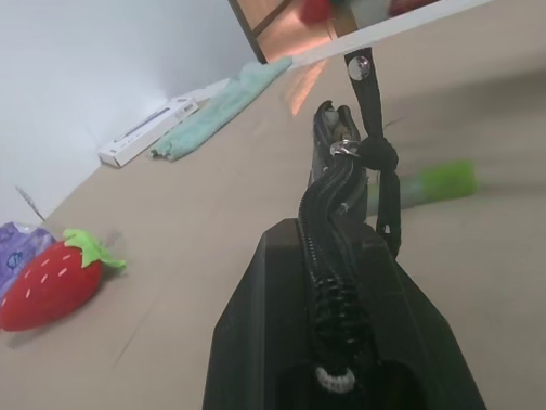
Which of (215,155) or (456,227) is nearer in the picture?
(456,227)

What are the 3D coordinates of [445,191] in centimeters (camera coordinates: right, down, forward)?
(11.5, -0.9, 28.2)

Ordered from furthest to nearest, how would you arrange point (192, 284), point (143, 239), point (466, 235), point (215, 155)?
point (215, 155) → point (143, 239) → point (192, 284) → point (466, 235)

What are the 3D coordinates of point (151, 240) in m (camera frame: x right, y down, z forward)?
(-0.125, 0.036, 0.439)

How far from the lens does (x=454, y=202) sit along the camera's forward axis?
0.901ft

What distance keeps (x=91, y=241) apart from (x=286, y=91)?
348 mm

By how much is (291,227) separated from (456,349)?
40 millimetres

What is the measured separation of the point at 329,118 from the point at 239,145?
376 mm

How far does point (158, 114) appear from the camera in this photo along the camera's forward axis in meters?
0.758

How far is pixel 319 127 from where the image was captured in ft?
0.538

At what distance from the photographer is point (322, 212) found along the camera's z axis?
0.090m

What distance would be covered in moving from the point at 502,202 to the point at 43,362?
1.209 feet

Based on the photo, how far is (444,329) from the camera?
0.206ft

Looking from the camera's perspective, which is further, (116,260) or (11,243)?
(11,243)

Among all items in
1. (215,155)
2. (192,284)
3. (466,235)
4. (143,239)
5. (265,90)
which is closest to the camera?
(466,235)

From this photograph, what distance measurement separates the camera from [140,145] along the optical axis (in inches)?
27.85

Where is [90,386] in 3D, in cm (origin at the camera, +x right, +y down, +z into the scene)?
(-13.0, 12.9, 29.9)

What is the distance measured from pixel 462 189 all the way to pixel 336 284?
0.242 meters

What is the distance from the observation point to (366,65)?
12.2 cm

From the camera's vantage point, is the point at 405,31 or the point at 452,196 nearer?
the point at 452,196

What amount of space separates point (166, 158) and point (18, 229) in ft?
0.701

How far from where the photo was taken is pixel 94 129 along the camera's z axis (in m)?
0.761

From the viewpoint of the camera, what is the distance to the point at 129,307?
14.12 inches
